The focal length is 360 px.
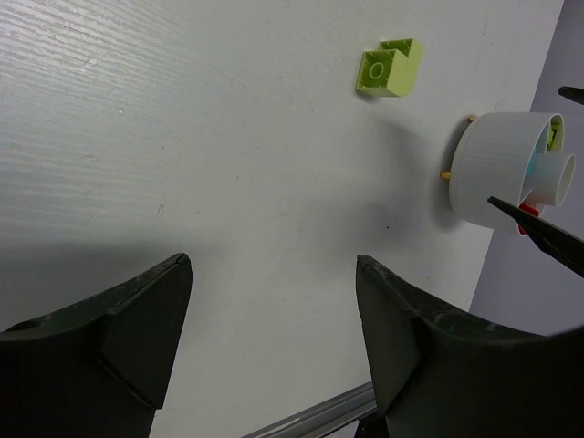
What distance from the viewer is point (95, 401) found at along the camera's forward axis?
2.96 inches

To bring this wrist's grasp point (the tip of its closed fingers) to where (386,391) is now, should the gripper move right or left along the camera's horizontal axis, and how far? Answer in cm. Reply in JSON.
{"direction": "right", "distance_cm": 3.5}

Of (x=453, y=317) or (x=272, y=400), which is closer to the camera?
(x=453, y=317)

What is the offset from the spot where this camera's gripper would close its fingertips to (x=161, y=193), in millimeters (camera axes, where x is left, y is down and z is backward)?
(68, -34, -64)

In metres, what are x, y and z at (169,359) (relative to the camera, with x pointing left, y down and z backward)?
(0.040, 0.047, -0.123)

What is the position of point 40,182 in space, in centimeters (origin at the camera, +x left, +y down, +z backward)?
(11.8, -1.9, -17.0)

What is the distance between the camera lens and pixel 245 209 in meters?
0.259

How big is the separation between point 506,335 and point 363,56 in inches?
11.16

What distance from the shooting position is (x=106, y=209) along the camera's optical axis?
194 millimetres

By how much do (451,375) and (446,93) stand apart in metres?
0.424

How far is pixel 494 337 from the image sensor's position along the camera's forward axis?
65mm

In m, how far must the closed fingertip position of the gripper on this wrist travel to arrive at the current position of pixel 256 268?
0.134

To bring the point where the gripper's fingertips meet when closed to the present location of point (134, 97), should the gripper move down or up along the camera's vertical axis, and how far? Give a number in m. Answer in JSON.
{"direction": "up", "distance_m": 0.083}

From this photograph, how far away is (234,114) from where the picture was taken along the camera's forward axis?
0.764 feet

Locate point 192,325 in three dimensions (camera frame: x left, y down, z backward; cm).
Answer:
(6.5, 7.3, -25.4)

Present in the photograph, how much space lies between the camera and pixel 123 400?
0.088 metres

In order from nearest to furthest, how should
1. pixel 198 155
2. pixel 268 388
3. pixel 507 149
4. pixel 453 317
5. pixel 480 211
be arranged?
1. pixel 453 317
2. pixel 198 155
3. pixel 268 388
4. pixel 507 149
5. pixel 480 211

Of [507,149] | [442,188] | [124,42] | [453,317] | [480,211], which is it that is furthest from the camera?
[442,188]

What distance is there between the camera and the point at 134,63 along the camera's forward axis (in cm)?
18.5

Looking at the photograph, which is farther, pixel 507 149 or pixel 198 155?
pixel 507 149

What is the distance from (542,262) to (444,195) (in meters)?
0.332

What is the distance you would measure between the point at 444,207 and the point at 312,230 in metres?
0.263

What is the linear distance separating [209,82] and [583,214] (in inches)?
27.48

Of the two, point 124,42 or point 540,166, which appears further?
point 540,166

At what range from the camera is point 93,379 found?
0.245 ft

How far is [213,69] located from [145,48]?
0.135 feet

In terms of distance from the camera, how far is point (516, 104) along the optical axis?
0.578m
